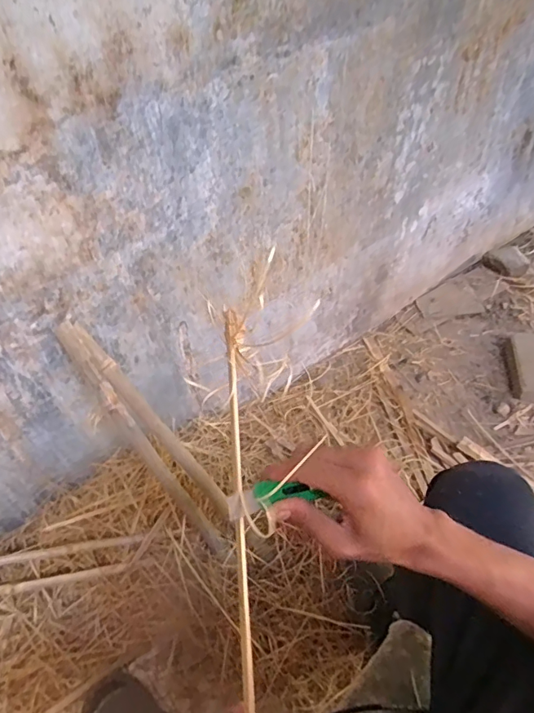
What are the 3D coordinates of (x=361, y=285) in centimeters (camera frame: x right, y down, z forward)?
(24.7, -18.5, 124.2)

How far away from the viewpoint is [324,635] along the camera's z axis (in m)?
0.798

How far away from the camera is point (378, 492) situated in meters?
0.346

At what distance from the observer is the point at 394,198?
112.0cm

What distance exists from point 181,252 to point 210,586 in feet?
2.062

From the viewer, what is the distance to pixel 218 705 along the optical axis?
78.2 cm

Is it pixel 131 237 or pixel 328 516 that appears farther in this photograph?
pixel 131 237

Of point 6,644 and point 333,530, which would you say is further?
point 6,644

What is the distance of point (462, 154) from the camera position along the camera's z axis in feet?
3.887

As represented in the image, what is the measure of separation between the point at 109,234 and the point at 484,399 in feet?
3.208

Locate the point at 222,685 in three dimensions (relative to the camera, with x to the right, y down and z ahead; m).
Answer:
(-0.080, 0.585, 0.795)

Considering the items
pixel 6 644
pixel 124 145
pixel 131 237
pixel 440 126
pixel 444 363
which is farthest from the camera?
pixel 444 363

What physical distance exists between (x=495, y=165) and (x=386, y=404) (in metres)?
0.730

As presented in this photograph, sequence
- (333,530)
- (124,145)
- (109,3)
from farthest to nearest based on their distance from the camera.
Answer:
(124,145) → (109,3) → (333,530)

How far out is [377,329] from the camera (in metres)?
1.401

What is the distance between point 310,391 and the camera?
125.0cm

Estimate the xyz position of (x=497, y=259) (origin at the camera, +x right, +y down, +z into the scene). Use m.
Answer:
(0.753, -0.313, 1.570)

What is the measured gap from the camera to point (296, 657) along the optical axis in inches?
30.84

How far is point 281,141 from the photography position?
84.3 cm

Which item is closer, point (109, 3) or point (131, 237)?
point (109, 3)

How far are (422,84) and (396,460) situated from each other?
2.599 ft

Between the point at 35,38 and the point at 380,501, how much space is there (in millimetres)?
628

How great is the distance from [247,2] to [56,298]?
1.684 ft
